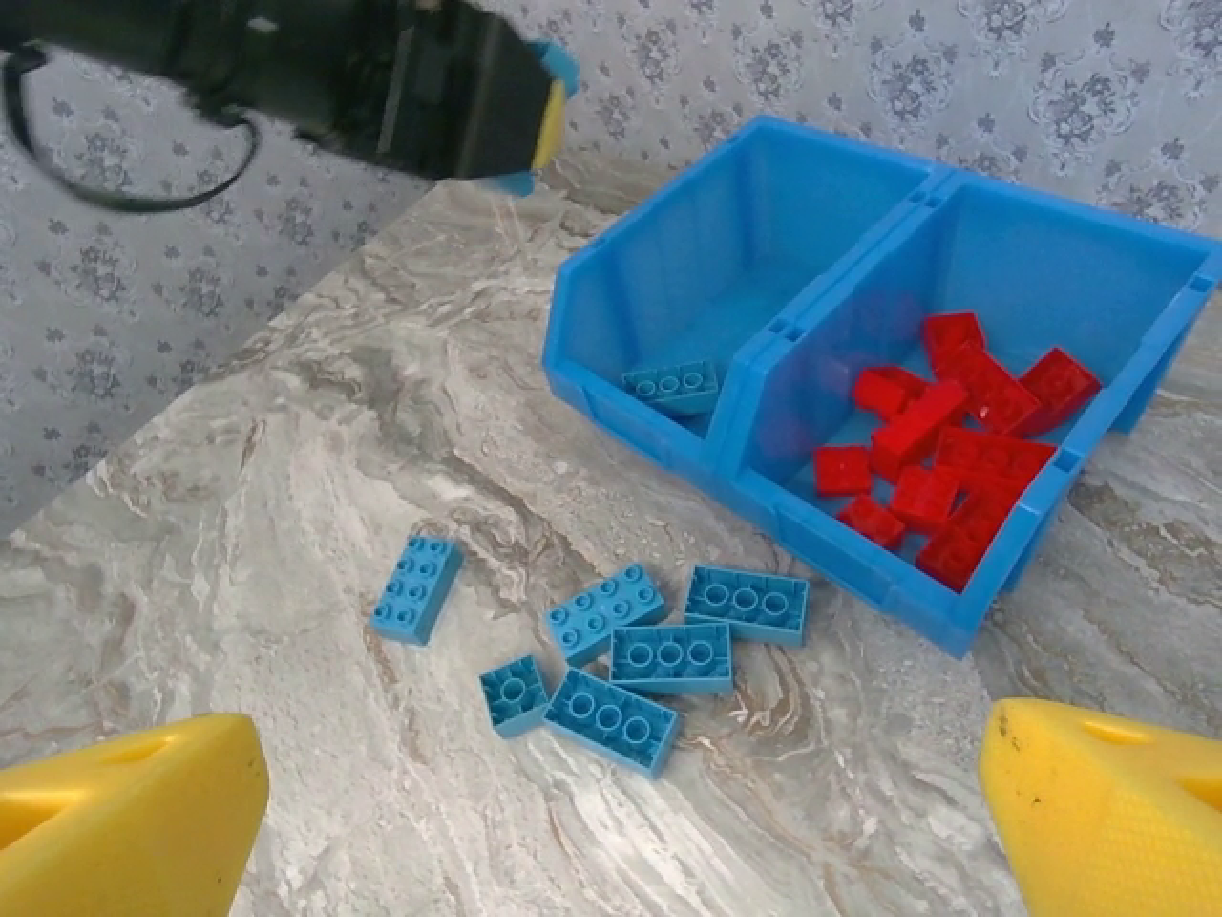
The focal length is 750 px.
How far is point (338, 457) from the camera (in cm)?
56.2
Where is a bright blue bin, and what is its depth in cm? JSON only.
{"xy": [791, 262], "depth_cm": 58.6}
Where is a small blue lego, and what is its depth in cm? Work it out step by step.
Pixel: (617, 725)
Opposite edges: (555, 694), (671, 748)
Apparent size = √((671 - 555)² + (748 - 694)²) = 128 px
Physical size ≈ 6.7 cm
Distance = focal length · physical size / apparent size = 750 · 6.7 / 128 = 39.3 cm
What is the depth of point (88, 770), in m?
0.074
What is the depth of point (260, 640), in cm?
47.4
